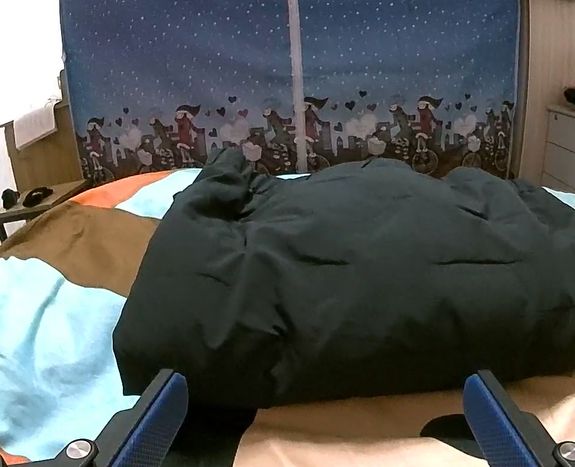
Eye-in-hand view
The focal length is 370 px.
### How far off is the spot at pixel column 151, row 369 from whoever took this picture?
Depth: 23.4 cm.

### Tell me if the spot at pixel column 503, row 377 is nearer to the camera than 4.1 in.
no

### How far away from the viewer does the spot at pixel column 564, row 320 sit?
That's 22.3 cm.

